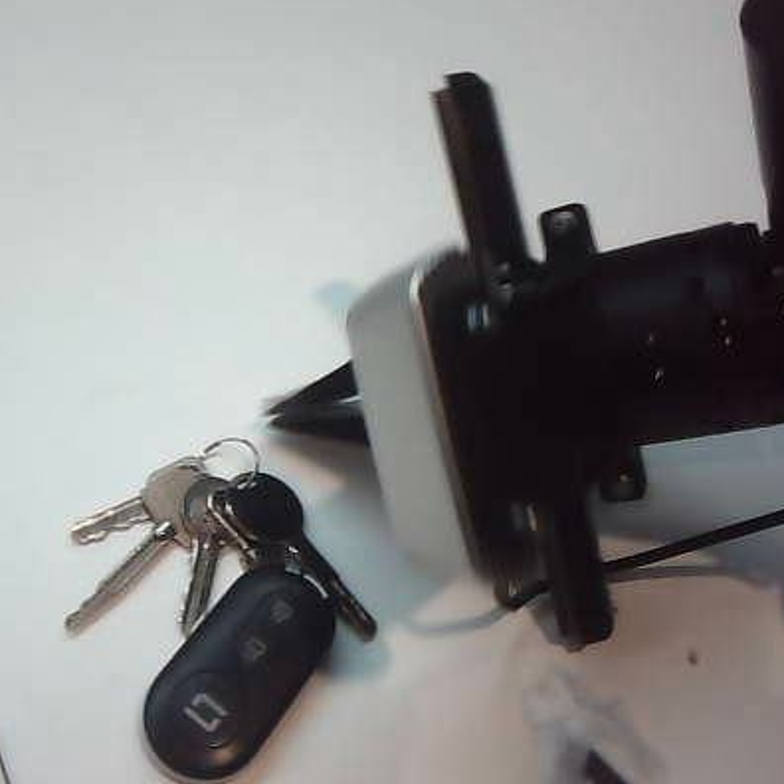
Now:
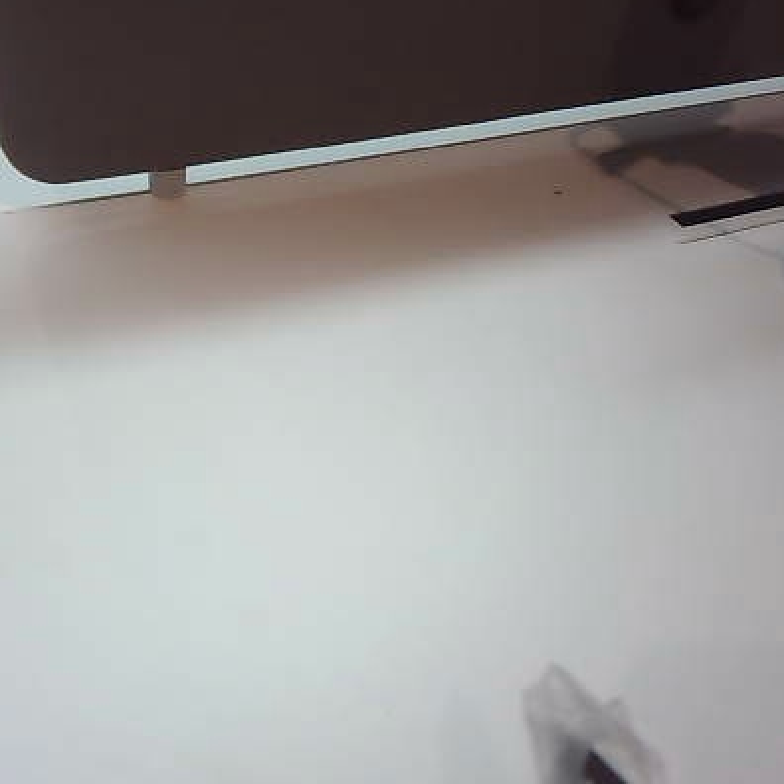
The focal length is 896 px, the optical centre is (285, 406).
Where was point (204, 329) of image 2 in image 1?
out of view
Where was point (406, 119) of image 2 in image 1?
out of view
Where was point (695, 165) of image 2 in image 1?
out of view
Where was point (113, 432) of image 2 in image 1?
[5, 10]
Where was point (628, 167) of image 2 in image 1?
out of view
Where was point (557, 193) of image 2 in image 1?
out of view
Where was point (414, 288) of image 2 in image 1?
out of view
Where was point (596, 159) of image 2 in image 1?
out of view
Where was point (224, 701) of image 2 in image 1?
[128, 227]
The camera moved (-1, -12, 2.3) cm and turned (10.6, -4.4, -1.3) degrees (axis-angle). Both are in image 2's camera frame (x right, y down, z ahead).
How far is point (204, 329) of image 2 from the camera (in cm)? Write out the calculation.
Match in image 1: out of view, so can't triangulate
Estimated depth ≈ 49.7 cm
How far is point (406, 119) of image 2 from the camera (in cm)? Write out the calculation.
Match in image 1: out of view, so can't triangulate
Estimated depth ≈ 61.3 cm
